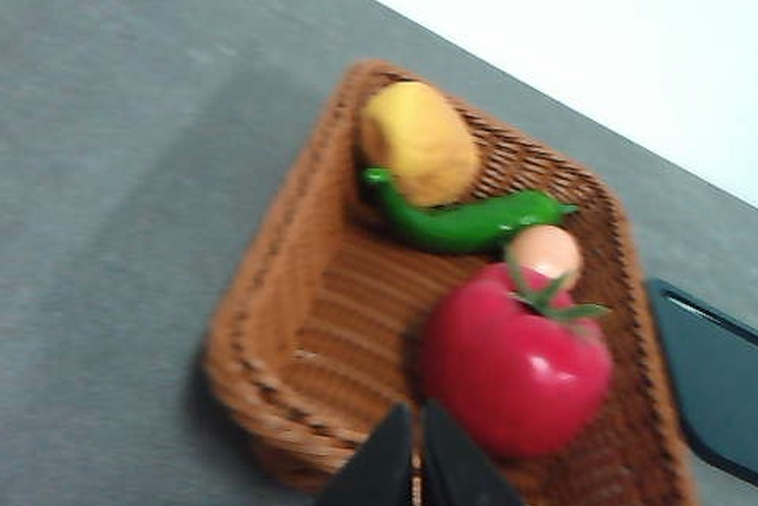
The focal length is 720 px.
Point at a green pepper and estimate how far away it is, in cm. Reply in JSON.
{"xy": [477, 226], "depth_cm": 41.2}
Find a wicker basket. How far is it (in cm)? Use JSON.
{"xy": [318, 317], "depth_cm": 33.4}
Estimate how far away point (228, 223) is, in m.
0.361
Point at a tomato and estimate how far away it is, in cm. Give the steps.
Position in the image: (520, 376)
Edge pixels: (430, 316), (597, 408)
Apparent size = √((597 - 430)² + (408 - 316)²) = 191 px
Actual size ≈ 7.7 cm
Distance = focal length · actual size / apparent size = 720 · 7.7 / 191 = 29.0 cm
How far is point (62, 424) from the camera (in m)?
0.247
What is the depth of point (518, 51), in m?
0.722
